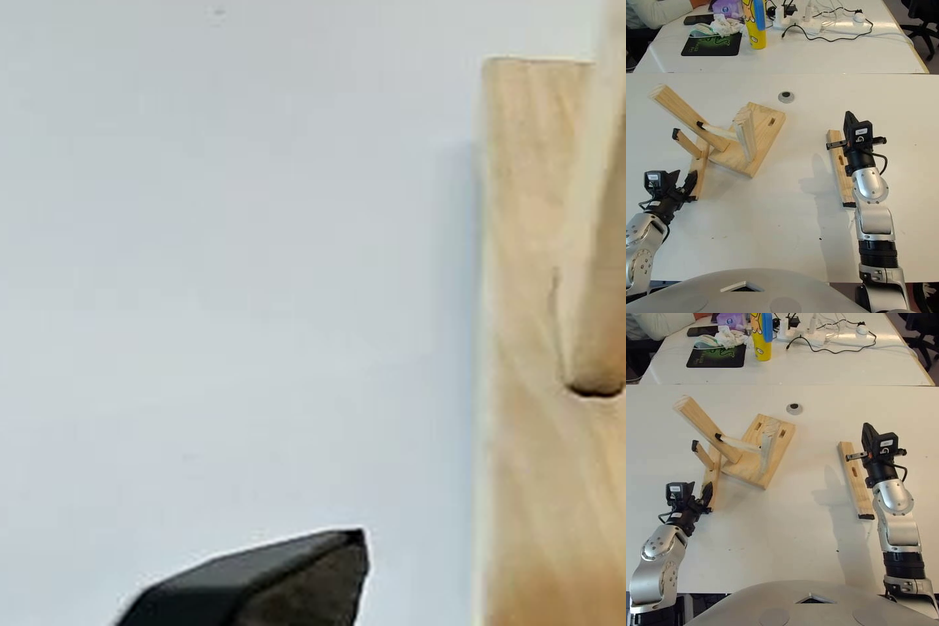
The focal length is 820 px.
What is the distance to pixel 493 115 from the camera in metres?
0.209

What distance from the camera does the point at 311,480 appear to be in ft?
0.474

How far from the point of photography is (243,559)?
0.278 ft

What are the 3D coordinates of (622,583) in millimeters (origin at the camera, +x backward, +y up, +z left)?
(-101, -35, -40)

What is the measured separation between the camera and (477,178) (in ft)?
0.723

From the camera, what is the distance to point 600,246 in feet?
0.363

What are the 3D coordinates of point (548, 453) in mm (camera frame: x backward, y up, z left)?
(-119, -20, -34)

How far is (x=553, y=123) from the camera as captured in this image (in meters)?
0.203

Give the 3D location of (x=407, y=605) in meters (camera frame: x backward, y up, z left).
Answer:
(-0.122, -0.044, -0.013)

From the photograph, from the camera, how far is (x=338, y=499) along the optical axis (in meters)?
0.140

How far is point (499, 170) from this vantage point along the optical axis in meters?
0.189

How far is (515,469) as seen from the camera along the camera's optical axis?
0.388 feet
